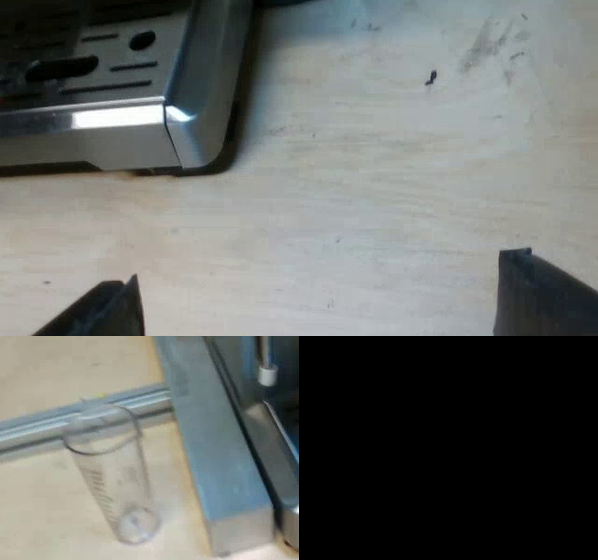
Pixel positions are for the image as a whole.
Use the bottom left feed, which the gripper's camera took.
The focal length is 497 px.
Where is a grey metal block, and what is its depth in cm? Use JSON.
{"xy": [220, 461], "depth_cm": 40.2}
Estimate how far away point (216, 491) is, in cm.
38.2
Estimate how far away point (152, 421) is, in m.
0.515
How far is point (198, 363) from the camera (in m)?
0.490
